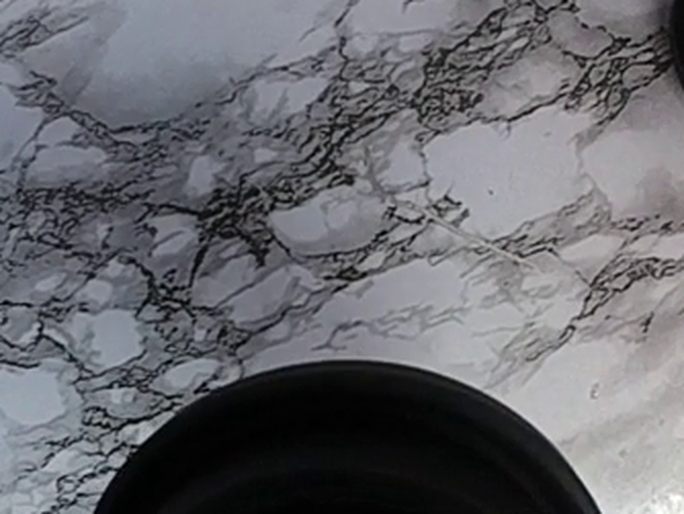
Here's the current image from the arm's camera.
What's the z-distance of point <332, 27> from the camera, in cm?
Approximately 24.3 centimeters.
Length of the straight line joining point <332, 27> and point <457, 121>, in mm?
They're about 57 millimeters apart.
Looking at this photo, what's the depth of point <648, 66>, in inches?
Somewhere near 9.4 inches.
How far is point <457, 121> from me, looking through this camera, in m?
It's roughly 0.242 meters from the lens.
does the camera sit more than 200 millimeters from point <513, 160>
yes
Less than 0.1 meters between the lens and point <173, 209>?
no
